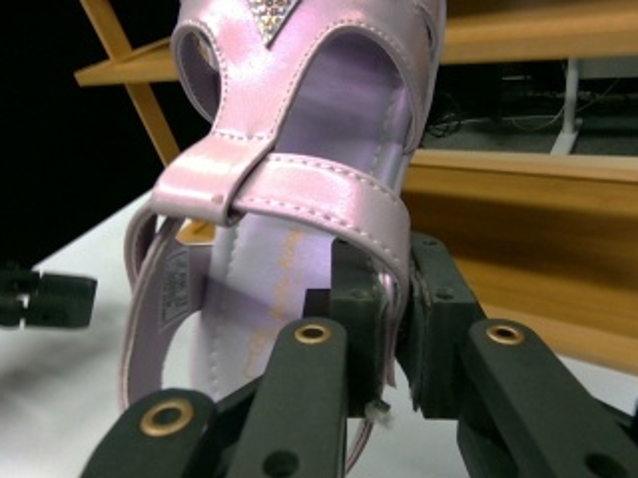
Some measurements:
From the viewpoint of this shot, is the spot at (429, 385) under 5.1 centimetres away?
Answer: no
In this photo, does the spot at (78, 289) lie less than 16 centimetres from the point the shot was taken from?
Answer: no
How far off is the spot at (497, 104) from whoever took this picture? Reply in plain English.
Answer: Maybe 175.8 centimetres.
What depth does the camera see the spot at (74, 399) at? Reply in plain English.
Answer: It's roughly 33.6 centimetres from the lens.
Is the spot at (100, 353) more than 30 centimetres from where the picture was taken?
Answer: yes
Report the depth value at the spot at (323, 401). Reply in plain English.
Answer: I'd estimate 5.7 centimetres.
